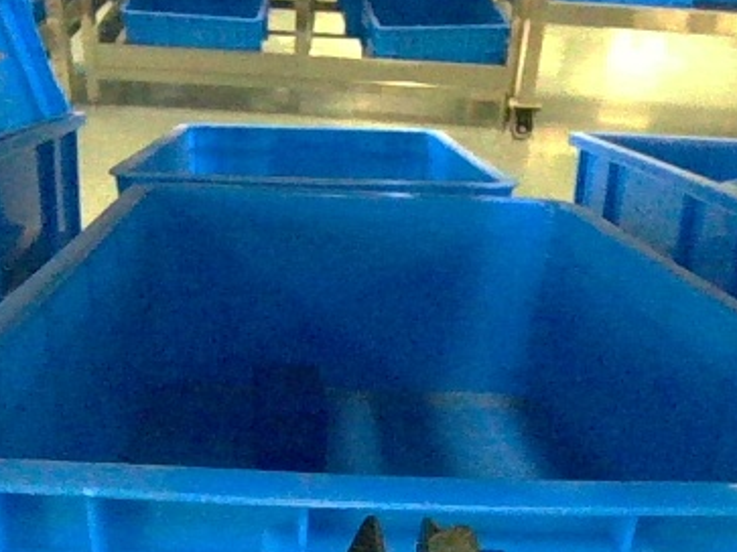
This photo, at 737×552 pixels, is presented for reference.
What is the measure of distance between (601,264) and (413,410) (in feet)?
0.593

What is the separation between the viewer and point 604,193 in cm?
94.7

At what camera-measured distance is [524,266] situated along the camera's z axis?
610mm

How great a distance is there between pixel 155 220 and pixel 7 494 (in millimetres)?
404

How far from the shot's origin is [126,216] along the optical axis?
0.502 meters

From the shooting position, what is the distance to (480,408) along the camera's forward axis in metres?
0.615

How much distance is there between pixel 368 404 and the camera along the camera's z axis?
612 mm

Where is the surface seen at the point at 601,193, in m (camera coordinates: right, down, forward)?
(0.261, -0.090, 0.951)

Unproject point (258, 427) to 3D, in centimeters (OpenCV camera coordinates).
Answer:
(-7.1, 9.8, 52.3)

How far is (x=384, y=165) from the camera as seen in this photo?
40.01 inches

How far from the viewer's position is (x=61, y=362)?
34.6 centimetres

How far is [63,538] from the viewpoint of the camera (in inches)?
7.68

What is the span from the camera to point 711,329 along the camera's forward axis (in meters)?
0.379

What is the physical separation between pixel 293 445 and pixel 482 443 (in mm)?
138

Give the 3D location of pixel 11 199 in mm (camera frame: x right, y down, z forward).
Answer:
(-336, -71, 770)
